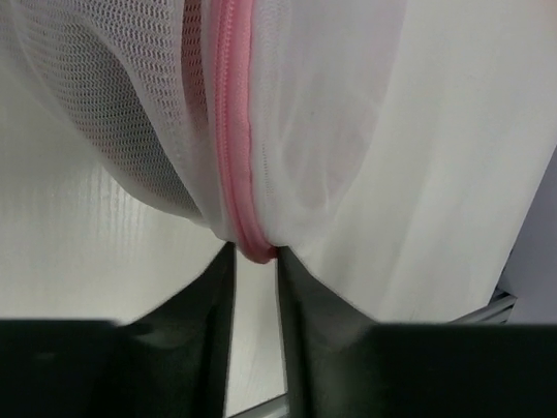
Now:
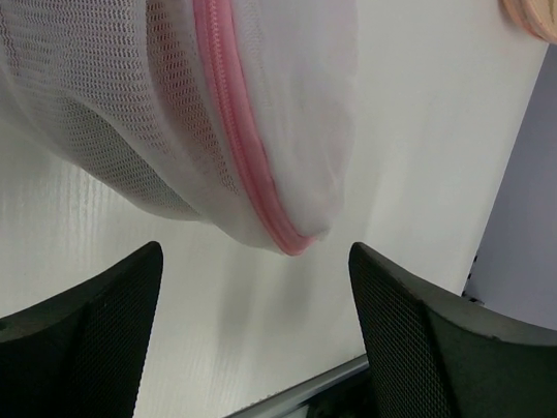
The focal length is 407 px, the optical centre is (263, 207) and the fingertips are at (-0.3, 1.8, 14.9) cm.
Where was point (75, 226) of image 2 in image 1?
[106, 216]
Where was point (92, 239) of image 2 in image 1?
[123, 230]
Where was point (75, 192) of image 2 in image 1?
[106, 181]
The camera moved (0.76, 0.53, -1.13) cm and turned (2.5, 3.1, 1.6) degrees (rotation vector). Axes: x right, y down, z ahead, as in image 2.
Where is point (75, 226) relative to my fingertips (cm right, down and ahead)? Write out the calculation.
Match in image 1: (106, 216)
Lens distortion: small
With the camera's turn undone = (106, 216) rotated by (-2.5, -3.1, -1.6) degrees = (80, 239)
Parallax in y = 239 - 226 = 13 px
Pixels from centre = 239 - 207 = 32 px
Depth = (focal length * move down - pixels from centre * move ahead) / parallax = (407 * 0.53 - 32 * (-1.13)) / 13 = (215.71 - (-36.16)) / 13 = 251.87 / 13 = 19.4 cm
Right of the camera = (x - centre x) * depth / focal length = (75 - 263) * 19.4 / 407 = -9.0 cm
Down from the camera = (y - centre y) * depth / focal length = (226 - 207) * 19.4 / 407 = 0.9 cm
From the fingertips = (right, down, depth) - fingertips = (-9.0, 0.9, 19.4) - (-0.3, 1.8, 14.9) = (-8.7, -0.9, 4.5) cm
Between the fingers? no
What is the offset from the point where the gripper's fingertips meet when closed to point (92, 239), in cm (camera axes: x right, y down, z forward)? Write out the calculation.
Match in image 1: (123, 230)
Lens distortion: small
With the camera's turn undone = (123, 230) rotated by (-2.5, -3.1, -1.6) degrees = (98, 253)
Parallax in y = 253 - 239 = 14 px
Pixels from centre = 253 - 207 = 46 px
Depth = (focal length * move down - pixels from centre * move ahead) / parallax = (407 * 0.53 - 46 * (-1.13)) / 14 = (215.71 - (-51.98)) / 14 = 267.69 / 14 = 19.1 cm
Right of the camera = (x - centre x) * depth / focal length = (92 - 263) * 19.1 / 407 = -8.0 cm
Down from the camera = (y - centre y) * depth / focal length = (239 - 207) * 19.1 / 407 = 1.5 cm
From the fingertips = (right, down, depth) - fingertips = (-8.0, 1.5, 19.1) - (-0.3, 1.8, 14.9) = (-7.7, -0.3, 4.2) cm
Between the fingers? no
